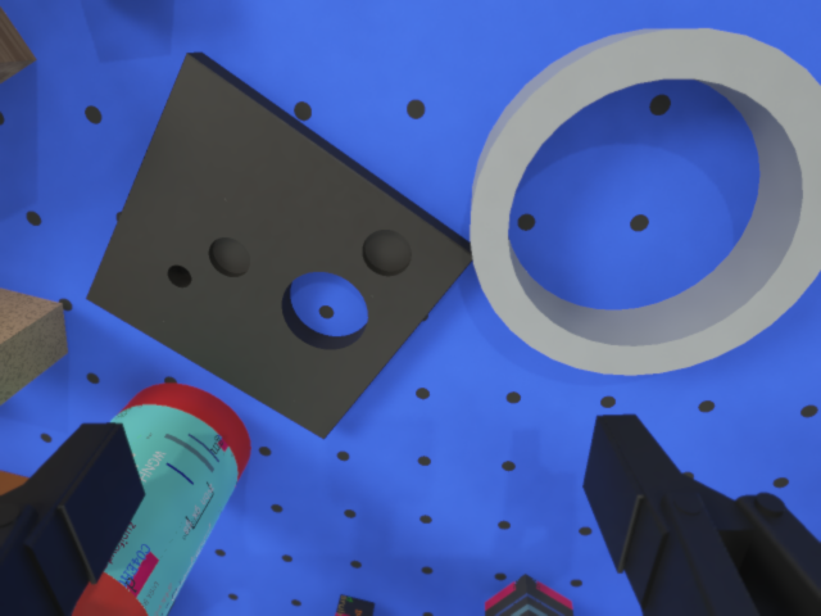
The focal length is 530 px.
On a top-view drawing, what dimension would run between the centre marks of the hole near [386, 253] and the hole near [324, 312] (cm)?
3.3
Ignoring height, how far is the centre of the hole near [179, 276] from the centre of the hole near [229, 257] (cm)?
2.1
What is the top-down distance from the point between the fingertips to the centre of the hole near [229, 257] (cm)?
6.2
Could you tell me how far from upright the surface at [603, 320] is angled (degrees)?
0
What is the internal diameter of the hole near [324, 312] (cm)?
3.1
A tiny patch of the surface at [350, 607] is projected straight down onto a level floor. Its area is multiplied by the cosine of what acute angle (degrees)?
90
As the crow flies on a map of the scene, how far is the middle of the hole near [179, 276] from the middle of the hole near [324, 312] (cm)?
5.3
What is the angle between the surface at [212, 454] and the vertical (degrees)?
0
